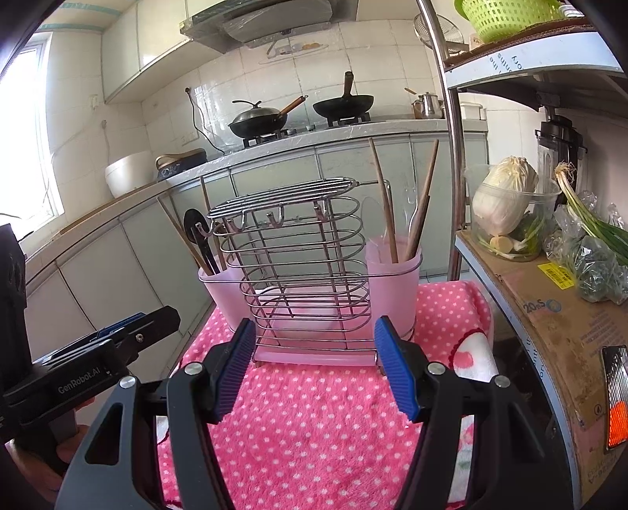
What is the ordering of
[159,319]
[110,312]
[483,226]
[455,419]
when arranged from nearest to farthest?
[455,419]
[159,319]
[483,226]
[110,312]

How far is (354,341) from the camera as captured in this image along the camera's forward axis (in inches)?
11.09

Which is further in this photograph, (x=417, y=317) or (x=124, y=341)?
(x=417, y=317)

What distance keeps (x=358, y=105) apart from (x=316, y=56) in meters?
0.582

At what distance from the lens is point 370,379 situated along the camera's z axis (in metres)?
0.287

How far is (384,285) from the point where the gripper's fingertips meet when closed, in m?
0.121

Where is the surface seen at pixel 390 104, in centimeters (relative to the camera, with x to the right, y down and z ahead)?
(46.8, -95.3, 121.8)

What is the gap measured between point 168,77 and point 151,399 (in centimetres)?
195.0

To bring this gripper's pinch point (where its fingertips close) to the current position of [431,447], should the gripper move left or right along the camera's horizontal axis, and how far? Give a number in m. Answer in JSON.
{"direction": "right", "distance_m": 0.029}

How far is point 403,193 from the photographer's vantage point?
0.966 metres

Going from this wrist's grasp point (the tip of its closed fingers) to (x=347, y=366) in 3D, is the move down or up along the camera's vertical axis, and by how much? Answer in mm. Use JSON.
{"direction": "down", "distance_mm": 102}

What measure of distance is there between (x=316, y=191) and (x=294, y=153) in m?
0.822

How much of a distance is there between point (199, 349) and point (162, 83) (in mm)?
1868

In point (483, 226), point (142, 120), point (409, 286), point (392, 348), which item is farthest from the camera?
point (142, 120)

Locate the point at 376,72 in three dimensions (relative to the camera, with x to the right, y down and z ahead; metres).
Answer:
(0.377, -1.145, 1.126)

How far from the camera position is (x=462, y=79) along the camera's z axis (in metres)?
0.298

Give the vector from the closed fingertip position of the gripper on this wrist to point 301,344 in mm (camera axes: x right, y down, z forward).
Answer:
(-20, 81, 188)

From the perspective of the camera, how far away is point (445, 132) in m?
0.802

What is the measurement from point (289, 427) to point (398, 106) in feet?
5.259

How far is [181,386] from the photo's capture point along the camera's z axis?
64mm

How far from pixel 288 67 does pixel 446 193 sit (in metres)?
1.203

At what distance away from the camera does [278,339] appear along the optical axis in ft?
1.057

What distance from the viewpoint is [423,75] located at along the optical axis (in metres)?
1.075

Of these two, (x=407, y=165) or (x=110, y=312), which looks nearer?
(x=110, y=312)

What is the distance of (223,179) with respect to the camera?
39.85 inches

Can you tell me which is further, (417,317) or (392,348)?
(417,317)

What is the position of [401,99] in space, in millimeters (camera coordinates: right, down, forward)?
(535, -983, 1192)
